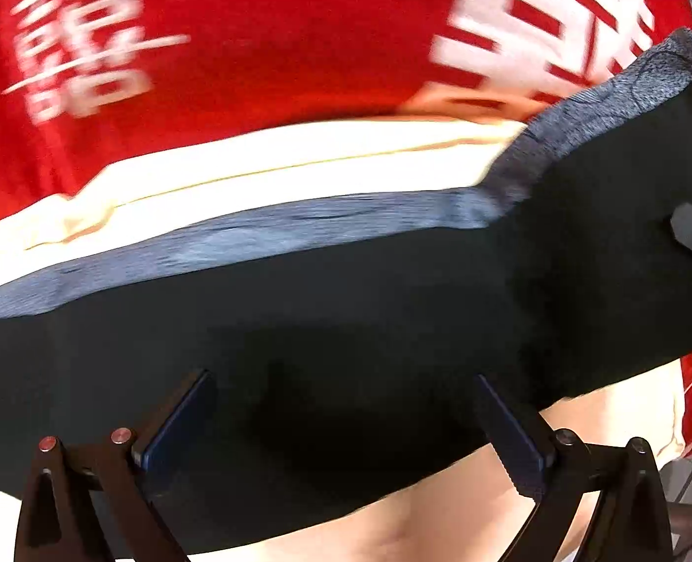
Operator: From where this photo was taken, how far away is the red blanket seen at (x=250, y=60) in centimeters? Answer "skip" if you can't see it.
Robot: 18.2 centimeters
Operator: Where in the image do you see a grey patterned waistband, and how far from the camera (in centimeters)? Answer "skip" if you can't see it.
Robot: (x=250, y=238), 20.2 centimeters
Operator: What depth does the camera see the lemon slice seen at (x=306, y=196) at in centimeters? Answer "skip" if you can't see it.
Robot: skip
Operator: camera to the black pants seen at (x=339, y=321) distance pls
(in centimeters)
Answer "skip" if you can't see it.
Robot: 19.3 centimeters
Operator: Length of the straight line joining the spot at pixel (x=276, y=196) and the cream-coloured cloth seen at (x=289, y=168) in centimeters? Answer "skip" if you can't see it.
Robot: 2.9 centimeters
Operator: Depth reading at the spot at pixel (x=313, y=252) in centimeters?
Robot: 20.5 centimeters
